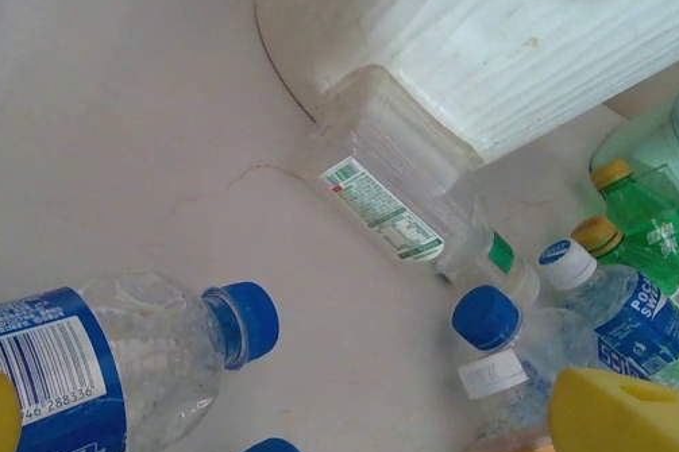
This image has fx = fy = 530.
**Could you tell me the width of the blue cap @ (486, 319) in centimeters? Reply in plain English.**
About 3.2 cm.

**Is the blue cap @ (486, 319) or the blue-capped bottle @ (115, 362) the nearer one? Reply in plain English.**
The blue-capped bottle sits closer.

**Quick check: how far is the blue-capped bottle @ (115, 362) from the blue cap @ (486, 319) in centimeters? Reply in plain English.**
Close to 20.5 cm.

